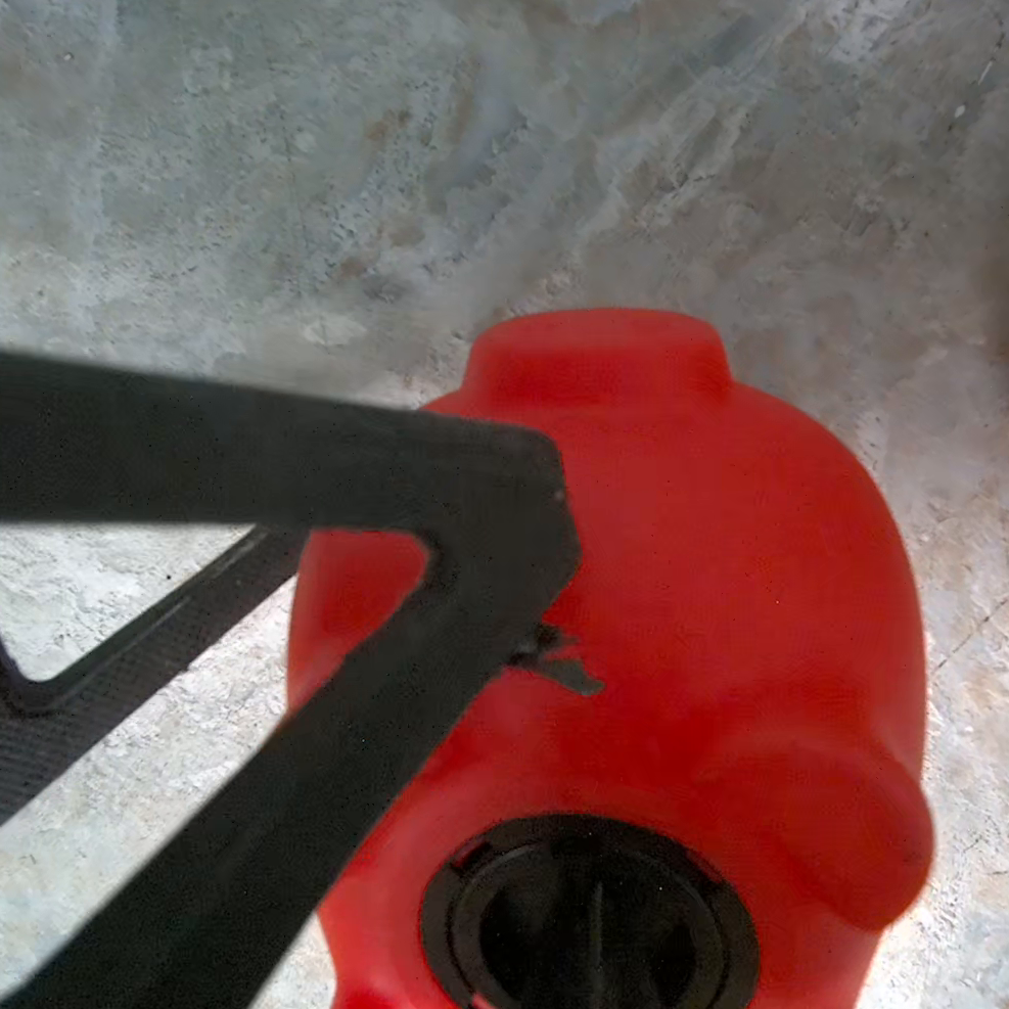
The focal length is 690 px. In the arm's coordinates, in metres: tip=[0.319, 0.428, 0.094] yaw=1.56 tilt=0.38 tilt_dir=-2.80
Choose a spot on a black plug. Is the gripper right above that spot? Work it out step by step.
Black plug: pixel (702, 956)
Where the gripper would land: (624, 709)
Error right in the picture ≈ 0.016 m
Error up in the picture ≈ 0.004 m
Picture right, in the arm's axes = (cos(yaw), sin(yaw)) = (cos(1.56), sin(1.56)) = (0.011, 1.000)
Picture up, in the arm's axes = (-sin(yaw), cos(yaw)) = (-1.000, 0.011)
Move = error right · picture right + error up · picture up = 0.016 · (0.011, 1.000) + 0.004 · (-1.000, 0.011) = (-0.004, 0.016) m
Target = tip + move = (0.319, 0.428) + (-0.004, 0.016) = (0.315, 0.444) m
Length of the move = √((-0.004)² + 0.016²) = 0.016 m
Lined up (within 0.02 m)? 0.016 < 0.02, so yes
